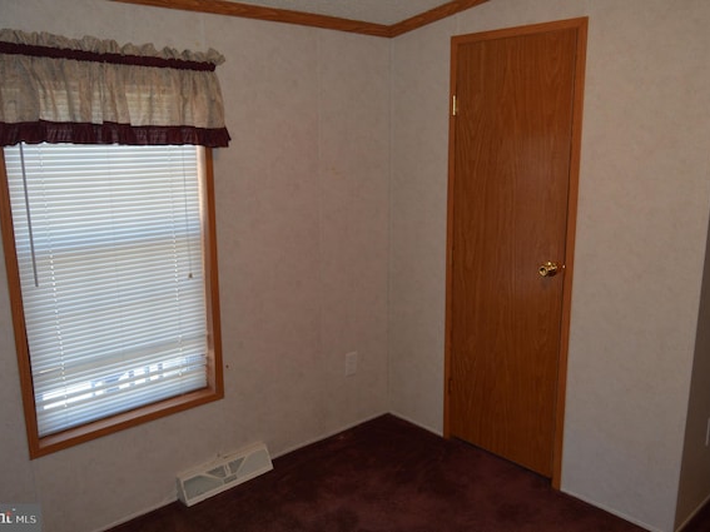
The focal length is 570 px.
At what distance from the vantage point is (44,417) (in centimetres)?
235

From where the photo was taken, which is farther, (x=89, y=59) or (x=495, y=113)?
(x=495, y=113)

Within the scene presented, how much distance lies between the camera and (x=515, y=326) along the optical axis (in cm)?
280

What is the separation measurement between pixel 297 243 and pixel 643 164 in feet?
5.34

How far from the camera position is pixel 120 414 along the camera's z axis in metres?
2.53

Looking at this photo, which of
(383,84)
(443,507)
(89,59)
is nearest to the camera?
(89,59)

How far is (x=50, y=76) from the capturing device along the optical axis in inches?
82.1

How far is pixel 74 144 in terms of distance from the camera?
2.21 m

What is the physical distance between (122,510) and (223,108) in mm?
1834

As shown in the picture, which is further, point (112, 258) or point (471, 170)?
point (471, 170)

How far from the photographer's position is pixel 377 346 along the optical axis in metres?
3.45

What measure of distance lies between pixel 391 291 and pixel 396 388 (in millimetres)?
612

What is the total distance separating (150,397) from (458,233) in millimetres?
1712

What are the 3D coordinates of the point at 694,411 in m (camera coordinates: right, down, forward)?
(1.39, 0.60, 2.34)

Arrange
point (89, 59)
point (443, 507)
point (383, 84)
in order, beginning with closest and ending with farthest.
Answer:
point (89, 59), point (443, 507), point (383, 84)

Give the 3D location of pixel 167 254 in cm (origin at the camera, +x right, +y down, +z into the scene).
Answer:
(-85, -5, 258)

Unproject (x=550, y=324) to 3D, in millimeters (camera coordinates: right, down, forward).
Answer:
(909, 274, 2659)

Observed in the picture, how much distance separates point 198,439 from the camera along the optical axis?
2.74 m

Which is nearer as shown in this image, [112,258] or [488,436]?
[112,258]

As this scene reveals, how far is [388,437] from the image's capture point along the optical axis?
3269mm

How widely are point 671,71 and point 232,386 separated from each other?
2333mm

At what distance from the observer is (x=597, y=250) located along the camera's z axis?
244cm

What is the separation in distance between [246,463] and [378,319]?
3.65 ft
